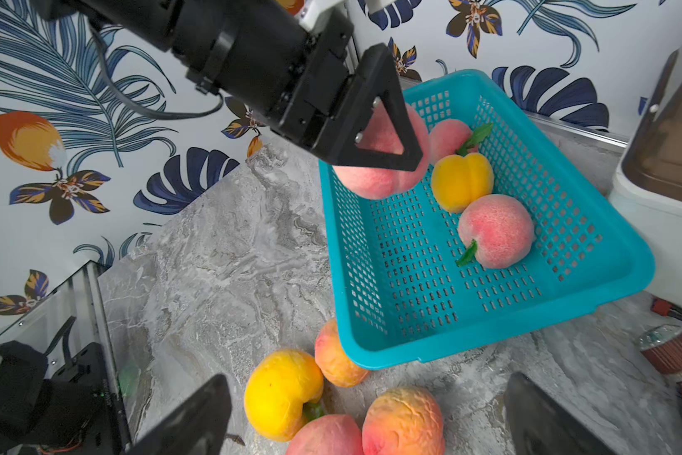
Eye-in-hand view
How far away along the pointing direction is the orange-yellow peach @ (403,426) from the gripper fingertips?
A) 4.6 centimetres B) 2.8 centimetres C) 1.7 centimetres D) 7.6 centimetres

D) 7.6 centimetres

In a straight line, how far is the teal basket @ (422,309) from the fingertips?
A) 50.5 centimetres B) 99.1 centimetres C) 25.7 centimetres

C) 25.7 centimetres

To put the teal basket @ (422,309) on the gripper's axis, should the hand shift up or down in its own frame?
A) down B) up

A) down

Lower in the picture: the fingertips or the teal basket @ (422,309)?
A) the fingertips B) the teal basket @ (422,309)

A) the fingertips

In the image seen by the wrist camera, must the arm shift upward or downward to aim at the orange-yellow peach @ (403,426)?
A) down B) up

A) down

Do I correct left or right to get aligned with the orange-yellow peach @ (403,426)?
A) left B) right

B) right

